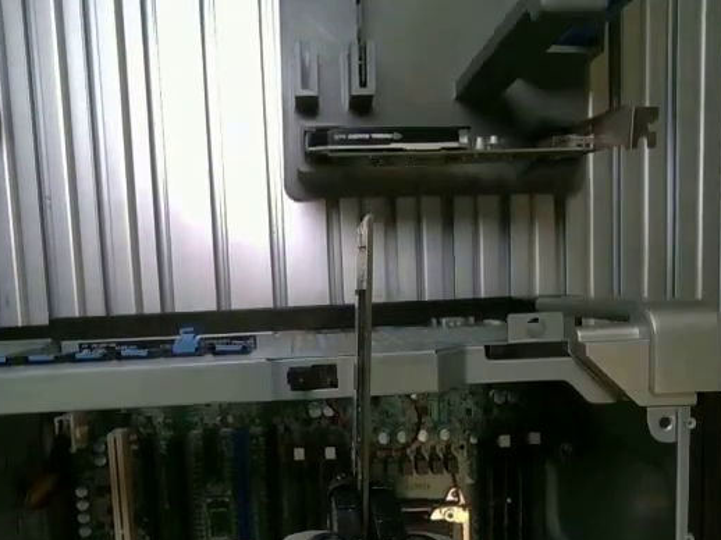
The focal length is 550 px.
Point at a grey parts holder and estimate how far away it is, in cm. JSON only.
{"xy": [437, 96], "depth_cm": 36.4}
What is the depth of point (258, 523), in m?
0.377
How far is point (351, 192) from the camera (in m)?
0.374
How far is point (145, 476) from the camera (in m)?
0.370
